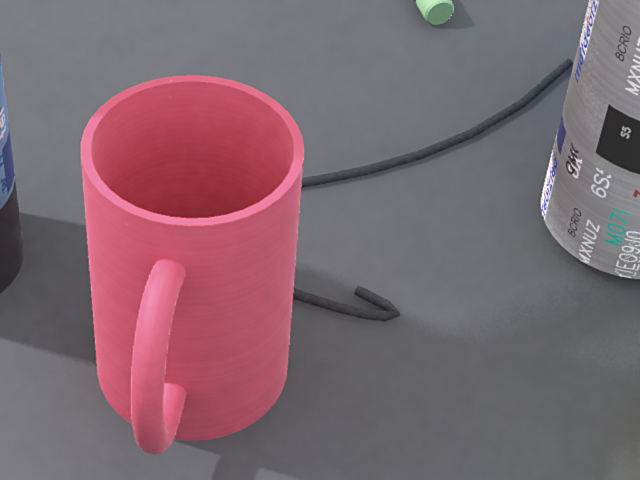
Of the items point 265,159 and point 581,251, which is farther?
point 581,251

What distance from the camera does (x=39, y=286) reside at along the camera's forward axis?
541 millimetres

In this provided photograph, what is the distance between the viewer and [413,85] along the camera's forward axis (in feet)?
2.091

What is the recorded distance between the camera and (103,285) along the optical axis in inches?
18.06

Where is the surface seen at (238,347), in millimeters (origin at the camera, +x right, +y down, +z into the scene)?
(-27, 35, 466)

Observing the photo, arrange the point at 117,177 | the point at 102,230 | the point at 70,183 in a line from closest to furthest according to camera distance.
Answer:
the point at 102,230 → the point at 117,177 → the point at 70,183

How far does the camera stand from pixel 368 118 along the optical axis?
62.0cm

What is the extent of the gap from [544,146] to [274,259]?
0.672 ft

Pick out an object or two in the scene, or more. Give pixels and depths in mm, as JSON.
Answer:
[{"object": "mug", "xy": [192, 261], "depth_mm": 431}]

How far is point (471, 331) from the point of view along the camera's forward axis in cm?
53.9

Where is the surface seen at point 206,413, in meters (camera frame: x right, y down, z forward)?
(-0.039, 0.059, 0.486)

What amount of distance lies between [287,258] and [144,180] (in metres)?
0.064

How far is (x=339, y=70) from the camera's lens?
2.104 feet

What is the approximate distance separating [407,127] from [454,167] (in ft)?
0.100

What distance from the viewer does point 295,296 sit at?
1.778 ft

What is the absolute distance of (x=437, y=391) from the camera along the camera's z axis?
518 millimetres

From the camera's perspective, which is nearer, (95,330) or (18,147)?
(95,330)

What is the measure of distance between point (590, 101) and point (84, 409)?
0.211m
